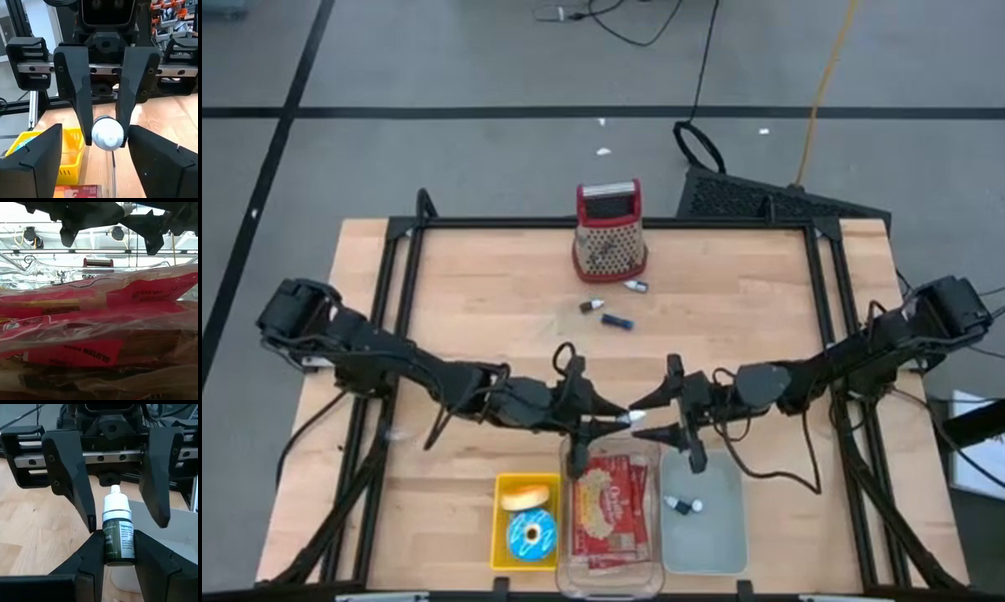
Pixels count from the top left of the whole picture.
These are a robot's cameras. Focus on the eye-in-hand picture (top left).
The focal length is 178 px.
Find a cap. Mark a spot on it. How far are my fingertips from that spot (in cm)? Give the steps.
Where the fingertips would meet: at (94, 129), depth ≈ 10.9 cm
Cap: at (106, 132), depth ≈ 9.1 cm
Ahead = object depth - fingertip depth = 9.1 - 10.9 = -1.8 cm
Right of the fingertips ≈ 0.5 cm
Down from the fingertips ≈ -0.1 cm
Straight-line distance = √(ahead² + right² + down²) = √((-1.8)² + 0.5² + (-0.1)²) = 1.9 cm
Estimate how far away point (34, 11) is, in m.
4.638
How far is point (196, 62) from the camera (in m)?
0.158
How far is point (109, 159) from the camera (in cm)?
35.4
